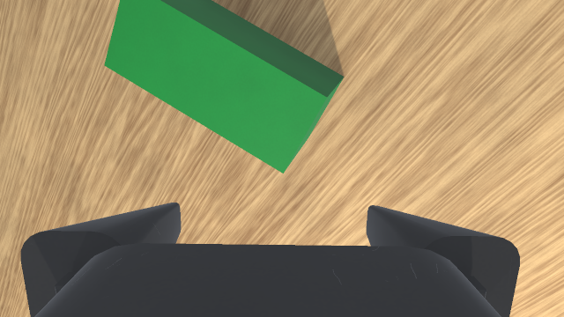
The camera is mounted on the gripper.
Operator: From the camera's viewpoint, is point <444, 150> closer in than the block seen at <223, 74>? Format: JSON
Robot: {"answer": false}
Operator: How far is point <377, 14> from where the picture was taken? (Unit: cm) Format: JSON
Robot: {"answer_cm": 19.7}
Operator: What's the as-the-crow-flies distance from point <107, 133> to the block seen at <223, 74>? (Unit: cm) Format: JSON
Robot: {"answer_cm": 15.3}
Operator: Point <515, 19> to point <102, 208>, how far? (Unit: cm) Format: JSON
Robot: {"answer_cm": 31.9}
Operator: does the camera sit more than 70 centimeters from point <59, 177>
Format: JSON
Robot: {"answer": false}
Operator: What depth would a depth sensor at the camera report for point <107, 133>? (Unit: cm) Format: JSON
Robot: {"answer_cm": 27.9}
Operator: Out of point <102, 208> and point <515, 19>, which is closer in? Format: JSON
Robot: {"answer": "point <515, 19>"}
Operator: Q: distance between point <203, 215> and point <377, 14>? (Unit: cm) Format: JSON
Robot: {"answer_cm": 18.7}
